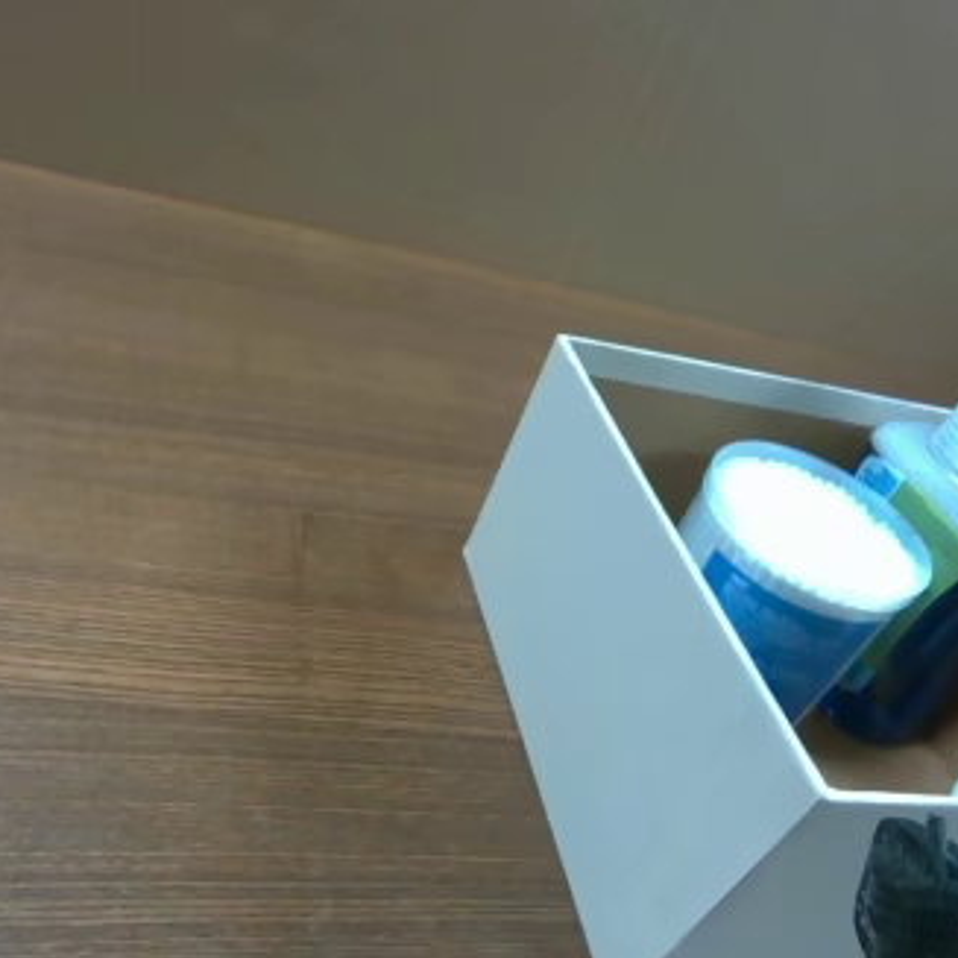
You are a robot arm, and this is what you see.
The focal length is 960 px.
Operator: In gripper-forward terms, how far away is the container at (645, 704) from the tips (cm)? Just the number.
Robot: 13.5
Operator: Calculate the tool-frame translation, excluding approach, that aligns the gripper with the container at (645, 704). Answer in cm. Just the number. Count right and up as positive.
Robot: (6.3, -8.0)
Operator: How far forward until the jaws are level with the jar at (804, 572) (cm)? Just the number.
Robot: 19.3
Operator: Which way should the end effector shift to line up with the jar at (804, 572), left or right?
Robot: right
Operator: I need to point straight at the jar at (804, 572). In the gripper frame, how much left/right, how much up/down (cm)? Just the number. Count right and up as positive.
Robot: (12.5, -7.2)
